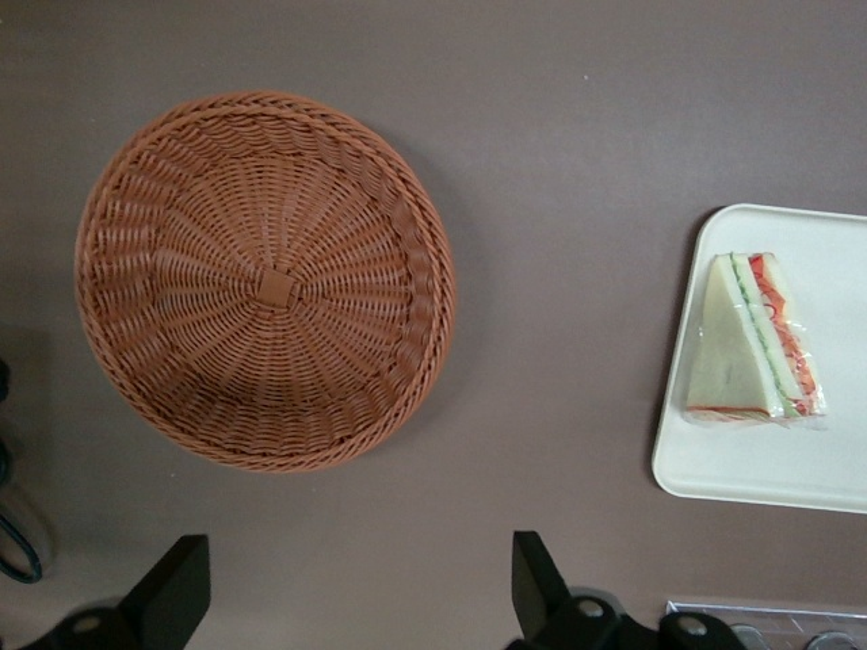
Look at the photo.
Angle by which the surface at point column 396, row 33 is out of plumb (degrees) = 90
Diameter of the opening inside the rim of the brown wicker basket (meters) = 0.273
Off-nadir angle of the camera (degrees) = 11
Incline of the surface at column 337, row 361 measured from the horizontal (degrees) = 2
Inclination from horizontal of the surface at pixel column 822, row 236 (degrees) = 1
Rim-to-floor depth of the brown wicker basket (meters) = 0.045
